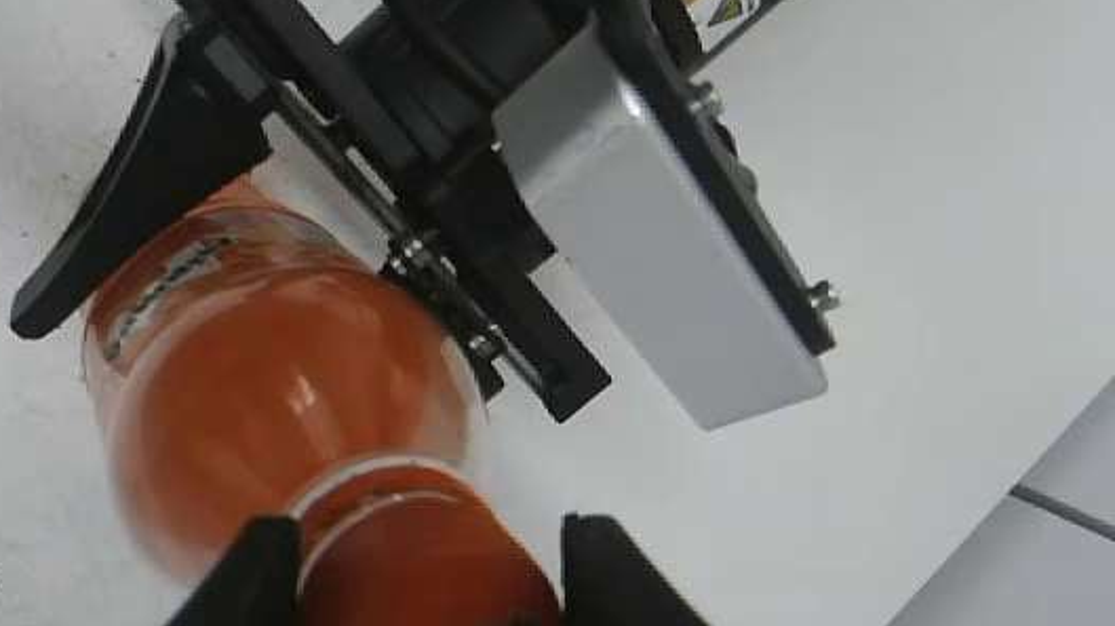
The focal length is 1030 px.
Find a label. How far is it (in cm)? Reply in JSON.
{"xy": [199, 258], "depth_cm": 20.2}
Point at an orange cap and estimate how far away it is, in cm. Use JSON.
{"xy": [428, 614], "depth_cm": 11.3}
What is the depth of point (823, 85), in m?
0.413
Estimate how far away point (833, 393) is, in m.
0.455
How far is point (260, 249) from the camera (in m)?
0.198
